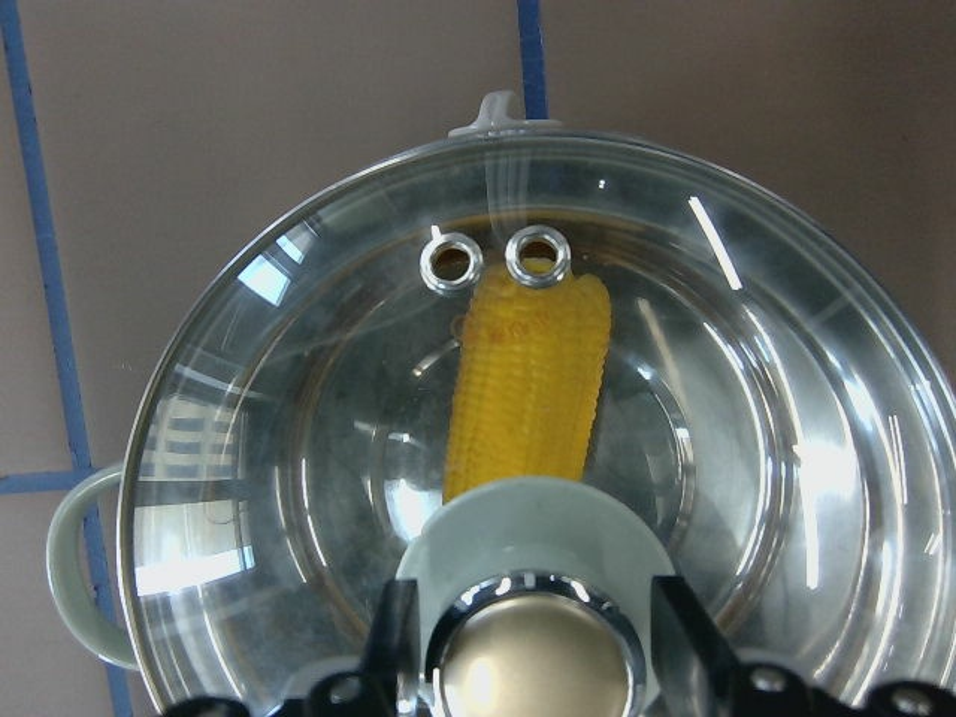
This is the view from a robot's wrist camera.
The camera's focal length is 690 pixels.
Measure how far the pot at (x=774, y=424) sits above or below the gripper's centerline in the wrist view. Answer in a sentence.
On the wrist cam picture, the pot at (x=774, y=424) is away from where the fingers aim, vertically, by 2.5 cm up.
Exercise: find the lateral displacement from the fingertips to the pot at (x=774, y=424). Answer in a sentence.
The side offset from the fingertips to the pot at (x=774, y=424) works out to 9.6 cm right.
How far would my fingertips travel in a straight line to get to the corn at (x=532, y=342)? Answer in a sentence.
The gap between the jaw tips and the corn at (x=532, y=342) is about 9.4 cm.
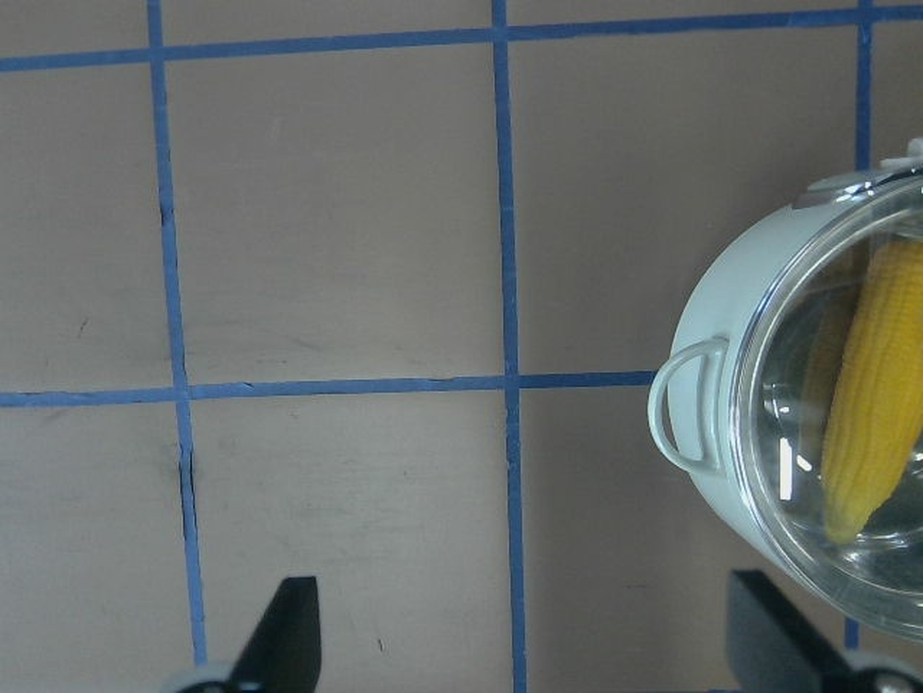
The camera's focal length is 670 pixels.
Measure how far the pot at (x=776, y=295) sits above or below the gripper's centerline in the wrist view. Answer in a sentence.
On the wrist cam picture, the pot at (x=776, y=295) is away from where the fingers aim, vertically, by 6.6 cm up.
Exercise: find the lateral displacement from the fingertips to the corn at (x=876, y=410). Answer in a sentence.
The side offset from the fingertips to the corn at (x=876, y=410) works out to 22.0 cm right.
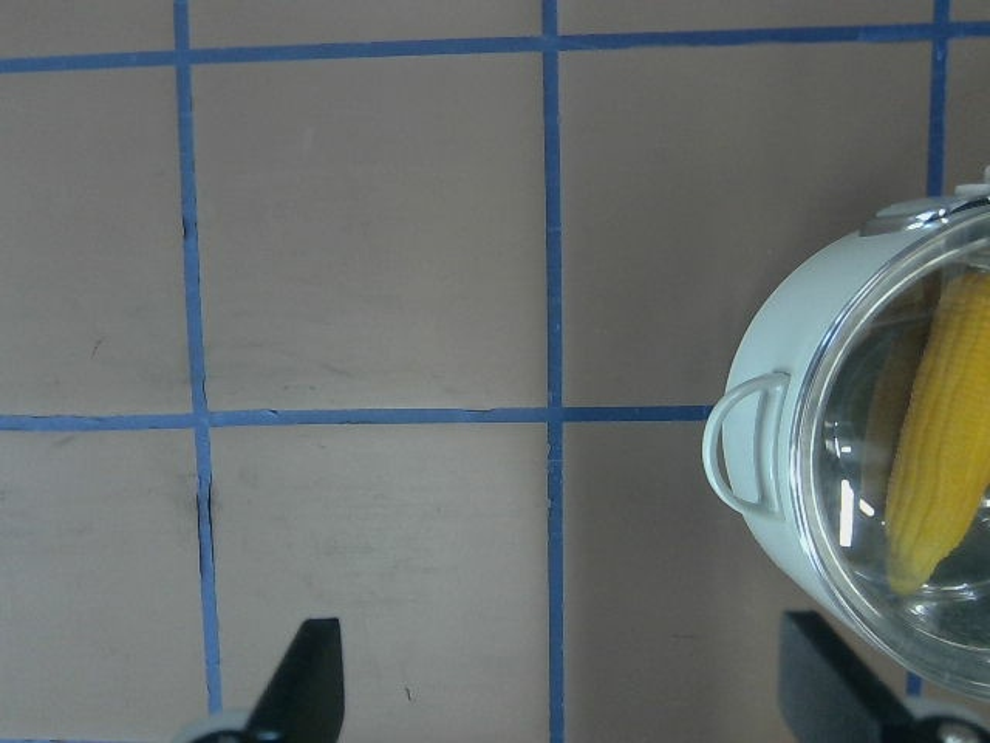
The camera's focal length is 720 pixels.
Measure how far the pot at (x=795, y=448) sits above or below the gripper's centerline in the wrist view. Answer in a sentence.
On the wrist cam picture, the pot at (x=795, y=448) is away from where the fingers aim, vertically, by 0.4 cm up.
Exercise: find the lateral displacement from the fingertips to the corn at (x=939, y=475). Answer in a sentence.
The side offset from the fingertips to the corn at (x=939, y=475) works out to 22.2 cm right.
